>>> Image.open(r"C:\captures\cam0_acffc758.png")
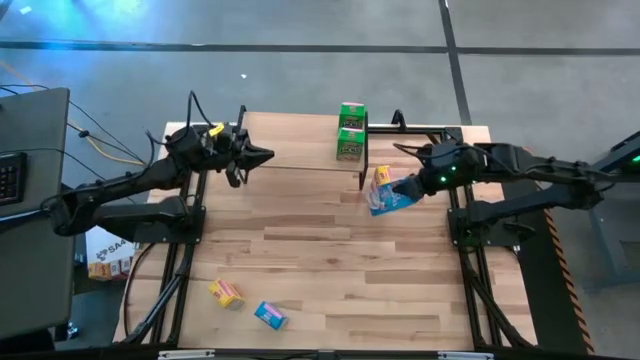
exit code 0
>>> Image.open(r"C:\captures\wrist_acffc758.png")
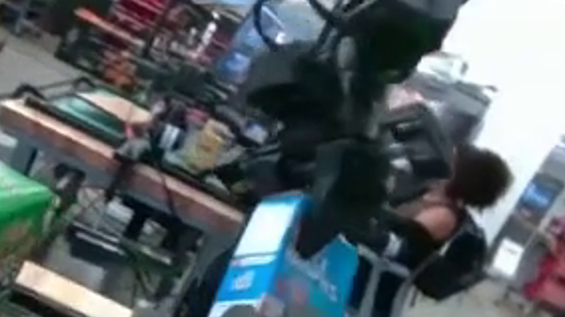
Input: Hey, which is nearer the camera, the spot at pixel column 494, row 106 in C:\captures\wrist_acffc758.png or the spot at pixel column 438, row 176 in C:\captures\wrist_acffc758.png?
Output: the spot at pixel column 438, row 176 in C:\captures\wrist_acffc758.png
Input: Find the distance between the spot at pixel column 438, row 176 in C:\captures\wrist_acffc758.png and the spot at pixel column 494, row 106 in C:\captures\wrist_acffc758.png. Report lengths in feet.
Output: roughly 14.7 feet
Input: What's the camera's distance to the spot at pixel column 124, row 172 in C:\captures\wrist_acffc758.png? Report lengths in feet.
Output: roughly 5.5 feet
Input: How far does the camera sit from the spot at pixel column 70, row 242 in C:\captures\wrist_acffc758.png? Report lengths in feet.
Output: roughly 8.8 feet
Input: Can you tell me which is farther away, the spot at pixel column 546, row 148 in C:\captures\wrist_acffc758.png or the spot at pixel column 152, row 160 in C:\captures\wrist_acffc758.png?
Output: the spot at pixel column 546, row 148 in C:\captures\wrist_acffc758.png
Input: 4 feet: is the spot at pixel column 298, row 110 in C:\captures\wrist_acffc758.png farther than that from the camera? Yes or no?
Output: no
